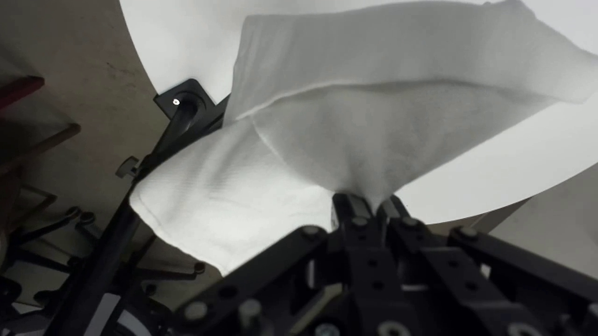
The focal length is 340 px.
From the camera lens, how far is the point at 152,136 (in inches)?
62.72

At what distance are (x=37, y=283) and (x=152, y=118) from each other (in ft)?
4.594

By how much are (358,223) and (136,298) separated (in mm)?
1923

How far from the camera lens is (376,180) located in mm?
149

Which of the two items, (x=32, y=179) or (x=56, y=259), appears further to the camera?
(x=56, y=259)

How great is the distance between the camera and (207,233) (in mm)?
195

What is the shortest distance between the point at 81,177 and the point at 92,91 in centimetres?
54.5

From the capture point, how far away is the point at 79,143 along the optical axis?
63.77 inches

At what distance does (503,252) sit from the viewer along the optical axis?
111mm

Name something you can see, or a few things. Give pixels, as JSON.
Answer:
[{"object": "towel", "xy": [374, 122]}]

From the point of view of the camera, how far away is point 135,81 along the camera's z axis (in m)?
1.419

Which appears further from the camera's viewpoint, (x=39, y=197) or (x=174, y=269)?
(x=174, y=269)

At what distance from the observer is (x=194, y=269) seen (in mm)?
2188

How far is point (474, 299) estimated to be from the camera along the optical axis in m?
0.083

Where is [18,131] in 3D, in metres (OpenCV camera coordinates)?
(-1.272, -0.168, 1.555)

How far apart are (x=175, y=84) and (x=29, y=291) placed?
227.7 centimetres

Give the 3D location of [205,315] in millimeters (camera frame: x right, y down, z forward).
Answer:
(-23, 36, 83)

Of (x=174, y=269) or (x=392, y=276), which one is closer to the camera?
(x=392, y=276)
